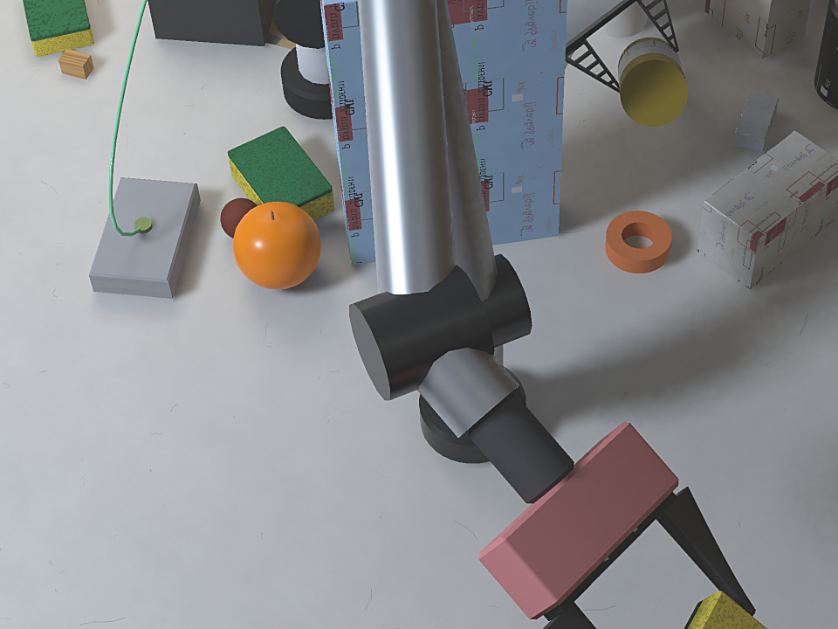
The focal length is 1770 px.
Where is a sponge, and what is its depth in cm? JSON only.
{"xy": [280, 174], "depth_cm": 169.2}
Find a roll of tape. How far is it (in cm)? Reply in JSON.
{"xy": [638, 256], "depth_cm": 163.4}
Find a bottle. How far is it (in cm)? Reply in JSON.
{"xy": [651, 82], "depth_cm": 157.4}
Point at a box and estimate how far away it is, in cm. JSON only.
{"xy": [770, 210], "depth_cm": 159.3}
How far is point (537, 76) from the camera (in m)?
1.50
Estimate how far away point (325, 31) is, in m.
1.46
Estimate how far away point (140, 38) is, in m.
1.86
